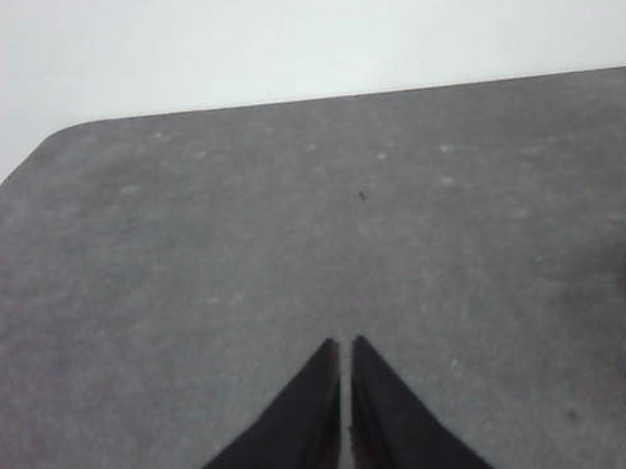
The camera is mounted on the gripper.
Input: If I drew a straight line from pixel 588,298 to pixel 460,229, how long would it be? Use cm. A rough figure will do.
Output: 11 cm
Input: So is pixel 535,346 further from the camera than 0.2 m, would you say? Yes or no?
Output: yes
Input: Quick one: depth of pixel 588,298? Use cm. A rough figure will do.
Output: 35 cm
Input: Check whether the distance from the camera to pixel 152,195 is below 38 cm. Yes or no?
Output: no
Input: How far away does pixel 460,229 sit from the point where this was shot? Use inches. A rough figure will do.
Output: 17 in
